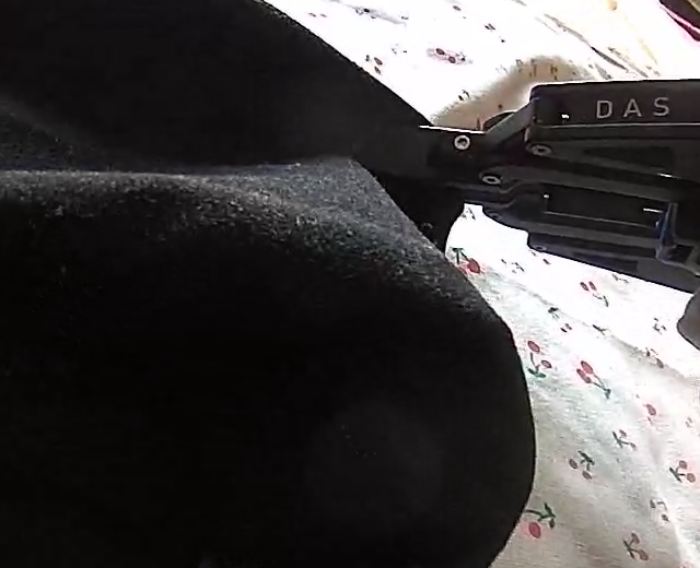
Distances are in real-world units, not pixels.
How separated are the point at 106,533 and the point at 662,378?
10.59 inches

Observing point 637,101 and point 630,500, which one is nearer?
point 637,101

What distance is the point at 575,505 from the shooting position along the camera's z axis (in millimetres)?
241

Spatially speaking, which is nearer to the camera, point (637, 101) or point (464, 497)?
point (464, 497)

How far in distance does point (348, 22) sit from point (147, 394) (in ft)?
1.03

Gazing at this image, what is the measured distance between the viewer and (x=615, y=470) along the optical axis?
267 millimetres

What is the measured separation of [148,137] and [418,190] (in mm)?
85

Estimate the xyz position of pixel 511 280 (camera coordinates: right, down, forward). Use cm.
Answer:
(6.3, -0.2, 31.8)

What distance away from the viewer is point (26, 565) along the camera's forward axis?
12.5 cm

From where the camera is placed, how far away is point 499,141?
8.91 inches

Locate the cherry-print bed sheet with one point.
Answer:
[626, 437]

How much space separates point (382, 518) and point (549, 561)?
9.4 centimetres

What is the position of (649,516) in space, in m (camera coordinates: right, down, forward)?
(0.104, 0.078, 0.260)

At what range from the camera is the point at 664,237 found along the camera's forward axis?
231 mm

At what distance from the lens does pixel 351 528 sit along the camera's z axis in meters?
0.14

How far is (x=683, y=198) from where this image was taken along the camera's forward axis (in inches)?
8.46

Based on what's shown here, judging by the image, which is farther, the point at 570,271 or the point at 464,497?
the point at 570,271

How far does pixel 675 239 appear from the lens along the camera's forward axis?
224mm
